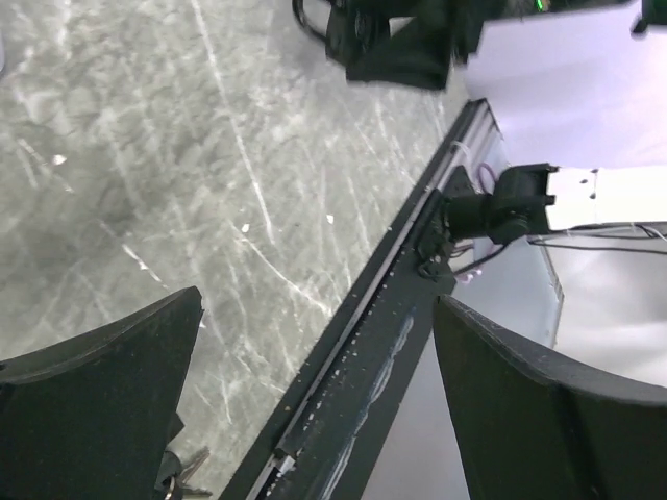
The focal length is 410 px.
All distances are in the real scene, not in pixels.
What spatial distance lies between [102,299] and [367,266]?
281 mm

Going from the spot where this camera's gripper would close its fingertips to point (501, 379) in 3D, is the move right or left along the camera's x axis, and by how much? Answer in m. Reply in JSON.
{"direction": "right", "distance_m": 0.042}

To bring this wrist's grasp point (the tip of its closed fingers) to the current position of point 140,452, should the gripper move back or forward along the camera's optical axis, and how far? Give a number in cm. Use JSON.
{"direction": "back", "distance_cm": 4.5}

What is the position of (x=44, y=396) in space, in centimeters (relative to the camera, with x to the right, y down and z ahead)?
(-5.0, 2.5, 6.9)

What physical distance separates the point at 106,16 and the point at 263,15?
149 millimetres

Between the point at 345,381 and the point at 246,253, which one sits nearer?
the point at 246,253

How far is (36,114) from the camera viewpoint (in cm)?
24.7

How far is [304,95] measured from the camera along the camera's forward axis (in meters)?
0.413

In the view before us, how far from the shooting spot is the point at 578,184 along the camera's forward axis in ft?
1.503

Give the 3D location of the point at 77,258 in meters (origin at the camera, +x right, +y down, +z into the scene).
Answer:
(-0.162, 0.004, 0.258)

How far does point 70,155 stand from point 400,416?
1.397ft

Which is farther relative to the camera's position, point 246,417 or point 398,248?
point 398,248

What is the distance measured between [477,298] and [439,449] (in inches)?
9.47

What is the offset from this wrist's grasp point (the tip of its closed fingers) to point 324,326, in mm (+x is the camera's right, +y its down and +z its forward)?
(-2, 57, 262)

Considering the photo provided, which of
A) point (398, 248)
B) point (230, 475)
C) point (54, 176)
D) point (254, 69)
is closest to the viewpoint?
point (54, 176)

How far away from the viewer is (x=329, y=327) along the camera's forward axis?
421mm

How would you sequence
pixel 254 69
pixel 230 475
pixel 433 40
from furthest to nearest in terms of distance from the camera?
pixel 254 69
pixel 230 475
pixel 433 40

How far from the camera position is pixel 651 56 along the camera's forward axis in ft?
1.936

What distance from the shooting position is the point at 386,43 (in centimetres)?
29.6

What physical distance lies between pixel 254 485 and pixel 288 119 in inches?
13.08

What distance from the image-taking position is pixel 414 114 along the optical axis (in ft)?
1.853

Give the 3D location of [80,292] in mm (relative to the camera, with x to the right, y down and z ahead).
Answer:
(-160, 25, 258)

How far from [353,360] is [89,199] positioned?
29.3cm

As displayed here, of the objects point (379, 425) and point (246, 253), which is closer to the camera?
point (246, 253)

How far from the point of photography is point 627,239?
0.758 meters

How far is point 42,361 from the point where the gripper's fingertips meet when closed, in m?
0.086

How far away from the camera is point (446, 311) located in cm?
13.0
